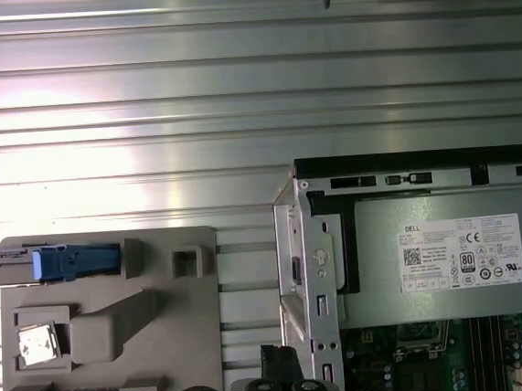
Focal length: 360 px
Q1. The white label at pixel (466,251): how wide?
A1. About 42 millimetres.

